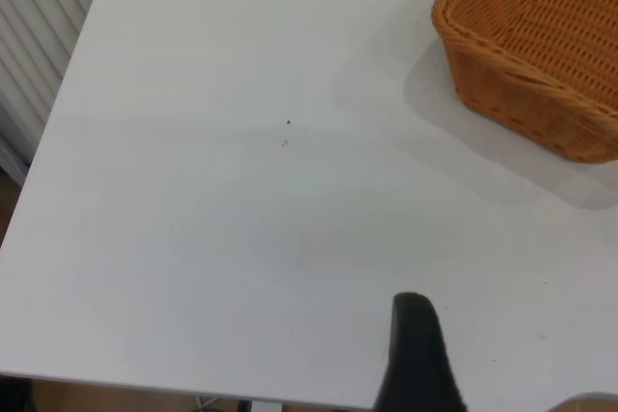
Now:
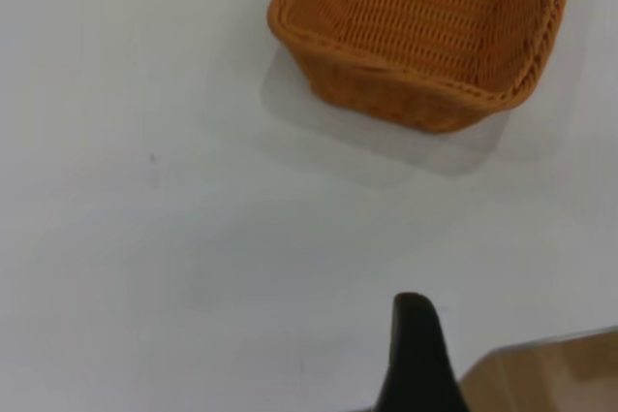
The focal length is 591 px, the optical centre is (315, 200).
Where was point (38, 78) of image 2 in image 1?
[204, 29]
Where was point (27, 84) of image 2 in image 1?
[193, 33]
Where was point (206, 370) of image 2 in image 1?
[293, 331]
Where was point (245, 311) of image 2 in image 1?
[341, 286]
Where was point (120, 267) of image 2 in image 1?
[237, 215]
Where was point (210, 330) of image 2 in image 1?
[304, 294]
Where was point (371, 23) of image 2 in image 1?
[532, 37]
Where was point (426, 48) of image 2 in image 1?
[585, 73]
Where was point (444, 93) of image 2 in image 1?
[597, 118]
